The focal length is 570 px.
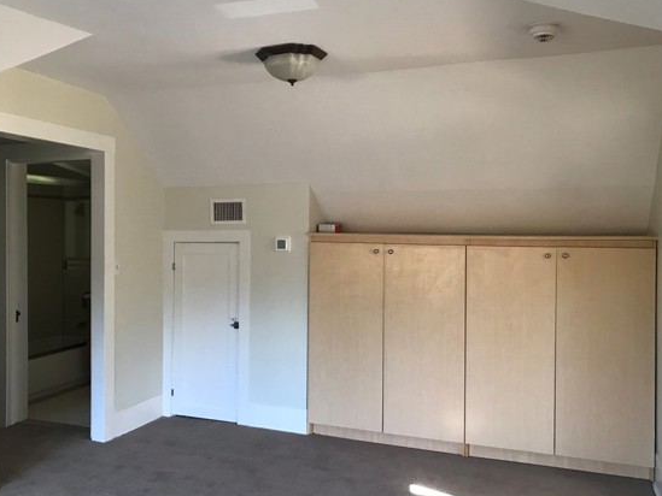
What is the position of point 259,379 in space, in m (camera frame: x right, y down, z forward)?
(-0.60, 1.11, 4.86)

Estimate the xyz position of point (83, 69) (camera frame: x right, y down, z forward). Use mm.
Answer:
(-1591, -1153, 3622)

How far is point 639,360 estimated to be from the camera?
3.93 meters

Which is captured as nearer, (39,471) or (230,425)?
(39,471)

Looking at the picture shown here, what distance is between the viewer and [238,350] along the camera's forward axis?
494 cm

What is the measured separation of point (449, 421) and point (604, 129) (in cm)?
232

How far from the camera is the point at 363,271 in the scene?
4.56 metres

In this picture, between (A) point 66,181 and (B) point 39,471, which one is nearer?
(B) point 39,471

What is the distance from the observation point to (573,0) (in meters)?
1.95

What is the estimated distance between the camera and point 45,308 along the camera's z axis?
6334 mm

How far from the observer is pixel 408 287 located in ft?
14.6

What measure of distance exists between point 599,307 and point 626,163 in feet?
3.25

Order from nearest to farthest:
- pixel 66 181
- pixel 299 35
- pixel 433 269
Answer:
pixel 299 35, pixel 433 269, pixel 66 181

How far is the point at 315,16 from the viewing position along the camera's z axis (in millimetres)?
2705

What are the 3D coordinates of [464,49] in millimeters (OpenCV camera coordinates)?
(752, -1117, 3240)

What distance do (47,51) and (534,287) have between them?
343 centimetres

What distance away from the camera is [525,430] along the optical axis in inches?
164

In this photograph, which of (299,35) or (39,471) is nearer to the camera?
(299,35)

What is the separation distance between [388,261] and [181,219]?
192cm

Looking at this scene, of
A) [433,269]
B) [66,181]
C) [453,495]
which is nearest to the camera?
[453,495]

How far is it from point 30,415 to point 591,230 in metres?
4.91

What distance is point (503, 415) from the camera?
4229mm

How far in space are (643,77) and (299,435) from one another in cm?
351
